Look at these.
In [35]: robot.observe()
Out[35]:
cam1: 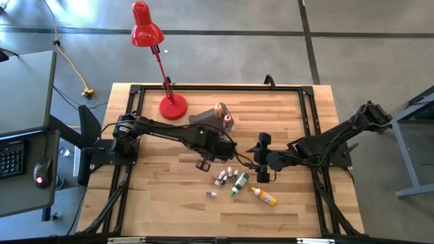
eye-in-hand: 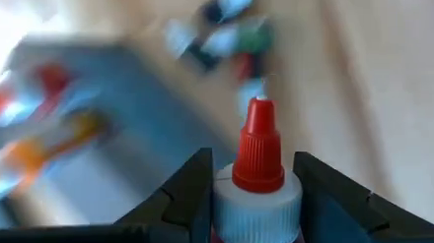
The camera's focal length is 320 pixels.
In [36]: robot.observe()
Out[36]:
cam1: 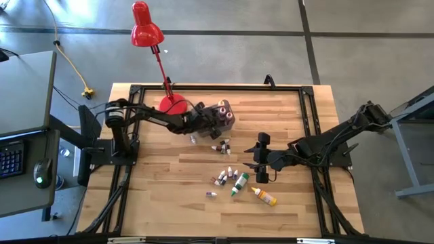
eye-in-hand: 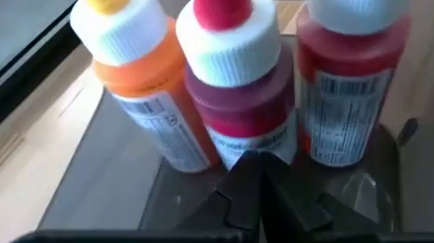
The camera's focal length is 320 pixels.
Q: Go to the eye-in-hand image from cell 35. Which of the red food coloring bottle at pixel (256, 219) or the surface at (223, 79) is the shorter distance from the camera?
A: It looks like the red food coloring bottle at pixel (256, 219) is nearer.
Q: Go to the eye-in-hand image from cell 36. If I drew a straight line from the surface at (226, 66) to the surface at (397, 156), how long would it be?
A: Approximately 11 cm.
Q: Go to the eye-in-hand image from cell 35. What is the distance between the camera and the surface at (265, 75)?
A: 23 cm or so.
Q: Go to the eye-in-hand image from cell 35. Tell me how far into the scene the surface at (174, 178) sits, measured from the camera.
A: Roughly 8 cm from the viewpoint.
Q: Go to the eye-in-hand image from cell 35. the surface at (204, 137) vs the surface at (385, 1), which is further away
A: The surface at (204, 137), I'd say.
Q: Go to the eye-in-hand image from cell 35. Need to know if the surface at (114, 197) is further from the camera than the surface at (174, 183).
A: yes
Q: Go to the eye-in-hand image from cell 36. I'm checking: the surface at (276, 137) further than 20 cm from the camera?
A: no
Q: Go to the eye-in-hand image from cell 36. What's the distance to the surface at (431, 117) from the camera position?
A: That's 15 cm.
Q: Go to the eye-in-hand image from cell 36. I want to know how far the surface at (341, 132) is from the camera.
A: That's 12 cm.
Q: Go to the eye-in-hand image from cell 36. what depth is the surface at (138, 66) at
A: Estimated at 10 cm.
